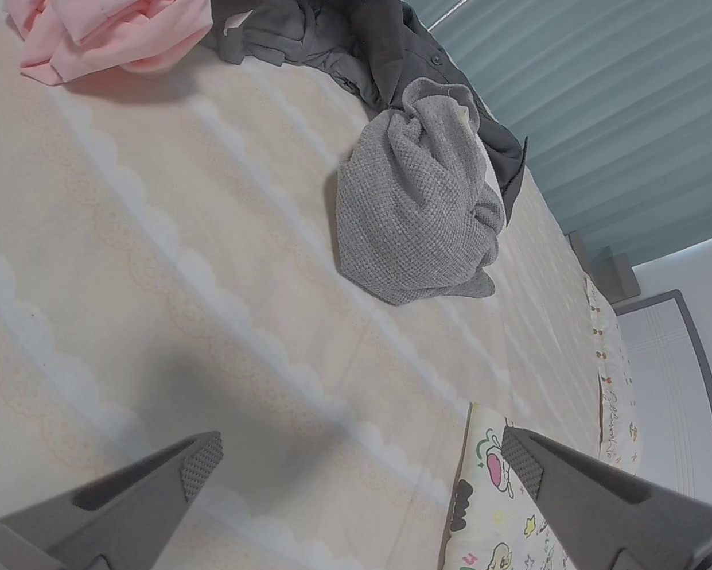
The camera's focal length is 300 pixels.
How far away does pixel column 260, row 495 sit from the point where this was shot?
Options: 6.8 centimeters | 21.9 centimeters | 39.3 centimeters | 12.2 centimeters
12.2 centimeters
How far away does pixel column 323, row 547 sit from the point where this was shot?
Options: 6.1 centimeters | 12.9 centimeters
12.9 centimeters
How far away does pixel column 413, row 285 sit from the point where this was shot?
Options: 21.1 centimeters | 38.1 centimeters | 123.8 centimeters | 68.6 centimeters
21.1 centimeters
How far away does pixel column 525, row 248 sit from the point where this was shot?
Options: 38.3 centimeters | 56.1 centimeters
56.1 centimeters
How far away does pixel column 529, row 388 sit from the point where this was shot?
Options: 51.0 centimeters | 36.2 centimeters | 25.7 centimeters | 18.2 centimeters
36.2 centimeters
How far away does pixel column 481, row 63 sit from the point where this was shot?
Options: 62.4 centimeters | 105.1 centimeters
105.1 centimeters
